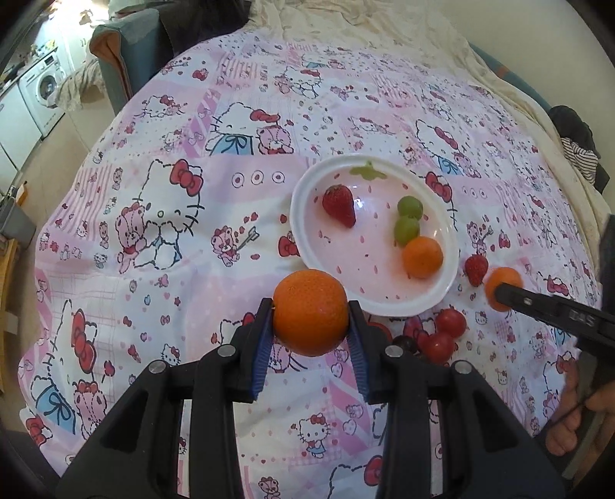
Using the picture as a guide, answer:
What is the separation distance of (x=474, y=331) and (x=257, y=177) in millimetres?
301

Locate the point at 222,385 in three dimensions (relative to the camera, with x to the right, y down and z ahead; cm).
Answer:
(-2.6, 4.2, 5.9)

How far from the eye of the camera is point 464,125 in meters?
0.405

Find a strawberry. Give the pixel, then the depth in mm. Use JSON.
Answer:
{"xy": [339, 204], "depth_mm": 238}

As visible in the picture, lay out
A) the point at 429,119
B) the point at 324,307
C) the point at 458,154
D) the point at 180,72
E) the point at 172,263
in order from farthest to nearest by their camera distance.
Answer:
the point at 429,119, the point at 458,154, the point at 180,72, the point at 172,263, the point at 324,307

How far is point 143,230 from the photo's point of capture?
198 mm

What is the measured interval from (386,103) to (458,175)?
0.199 m

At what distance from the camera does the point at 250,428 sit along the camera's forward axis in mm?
141

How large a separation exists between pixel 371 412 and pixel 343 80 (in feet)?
1.777

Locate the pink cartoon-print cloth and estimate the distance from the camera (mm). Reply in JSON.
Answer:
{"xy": [173, 237], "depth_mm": 209}

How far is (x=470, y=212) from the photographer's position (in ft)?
0.924

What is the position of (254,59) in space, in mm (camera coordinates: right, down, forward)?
(-119, -407, 387)

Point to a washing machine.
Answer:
[44,82]

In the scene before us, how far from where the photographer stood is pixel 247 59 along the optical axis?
0.377 metres

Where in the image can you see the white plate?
(447, 291)

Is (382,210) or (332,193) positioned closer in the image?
(332,193)

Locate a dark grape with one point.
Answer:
(404, 343)

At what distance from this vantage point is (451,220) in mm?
256

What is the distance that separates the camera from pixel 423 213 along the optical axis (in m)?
0.277

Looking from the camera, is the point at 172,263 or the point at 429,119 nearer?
the point at 172,263

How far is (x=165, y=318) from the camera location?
162 millimetres

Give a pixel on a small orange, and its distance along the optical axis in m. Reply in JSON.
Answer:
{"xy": [422, 256], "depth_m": 0.217}

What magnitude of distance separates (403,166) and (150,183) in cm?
32.0
